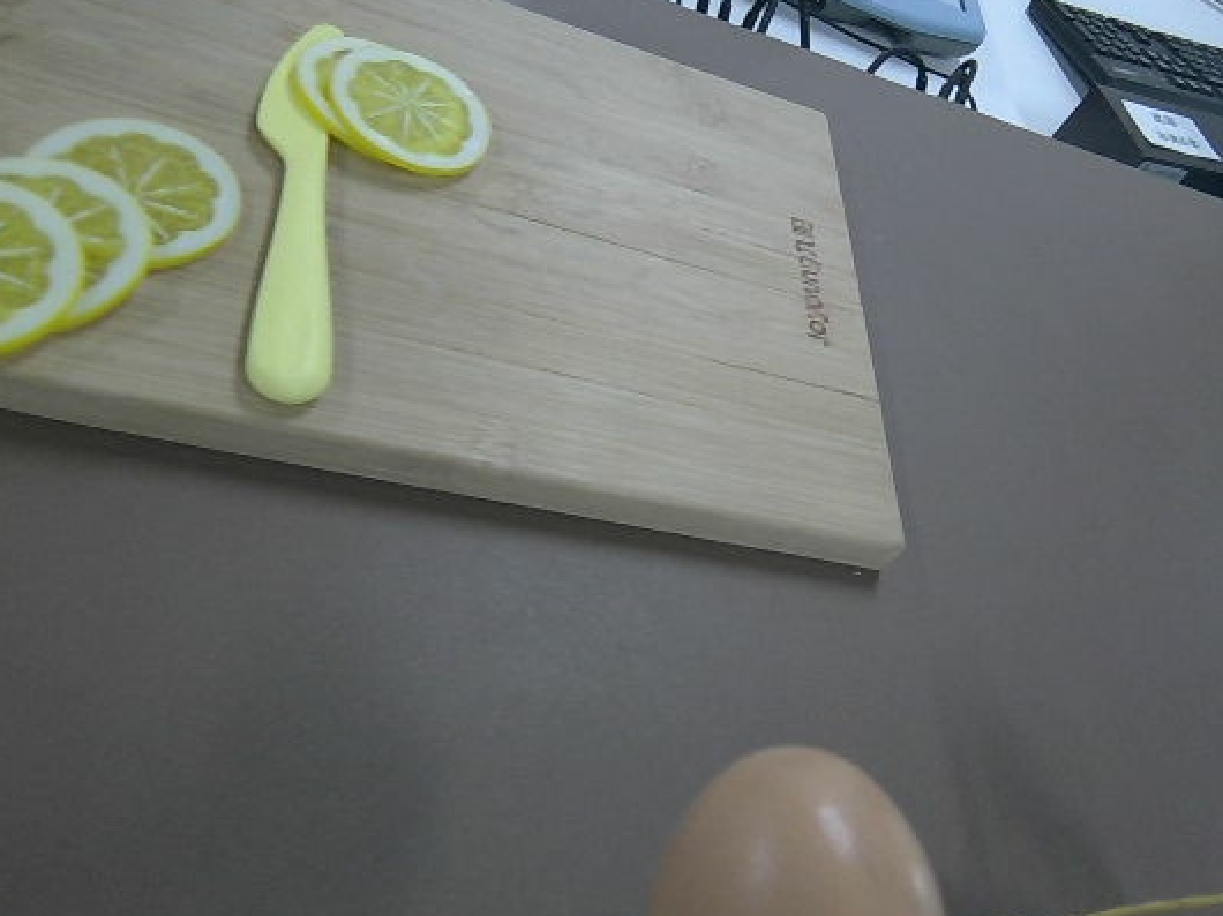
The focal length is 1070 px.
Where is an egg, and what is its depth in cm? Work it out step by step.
Location: (792, 852)
Opposite edges: (670, 845), (919, 845)
Apparent size = 919 - 670 = 249 px
Actual size ≈ 3.8 cm
Distance from the camera = focal length * actual size / apparent size = 1070 * 3.8 / 249 = 16.3 cm
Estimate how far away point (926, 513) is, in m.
0.404
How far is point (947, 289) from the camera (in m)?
0.498
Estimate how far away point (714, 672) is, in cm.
32.4
